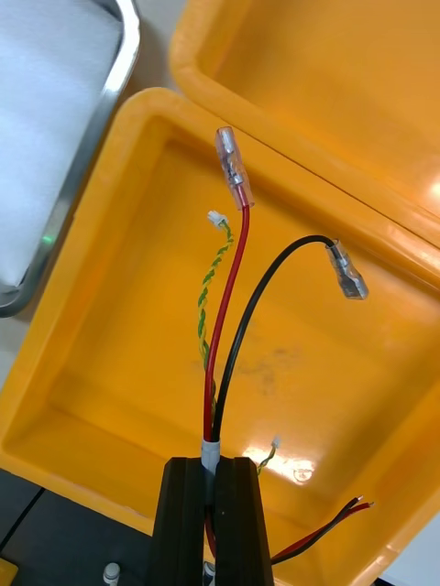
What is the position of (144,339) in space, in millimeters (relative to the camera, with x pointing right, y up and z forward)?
(-59, -41, 316)

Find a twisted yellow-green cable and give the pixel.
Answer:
(208,280)

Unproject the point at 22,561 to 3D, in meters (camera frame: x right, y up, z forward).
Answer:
(-0.210, -0.298, 0.396)

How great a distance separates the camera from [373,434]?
33.6cm

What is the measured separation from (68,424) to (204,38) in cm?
32.0

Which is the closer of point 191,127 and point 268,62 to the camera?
point 191,127

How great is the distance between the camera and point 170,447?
1.141 ft

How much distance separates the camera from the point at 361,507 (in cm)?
32.3

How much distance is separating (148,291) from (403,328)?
218 mm

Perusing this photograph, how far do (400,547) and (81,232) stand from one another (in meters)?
0.338

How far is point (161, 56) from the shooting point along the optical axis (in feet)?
0.844

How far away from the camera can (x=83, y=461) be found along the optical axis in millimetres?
305

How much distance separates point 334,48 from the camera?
0.247 m

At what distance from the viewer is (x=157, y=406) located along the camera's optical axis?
33.5 cm

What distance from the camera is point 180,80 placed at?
0.655ft

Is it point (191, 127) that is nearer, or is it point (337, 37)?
point (191, 127)

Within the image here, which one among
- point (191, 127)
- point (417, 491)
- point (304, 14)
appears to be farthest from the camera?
point (417, 491)

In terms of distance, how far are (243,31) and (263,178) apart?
11.4 centimetres
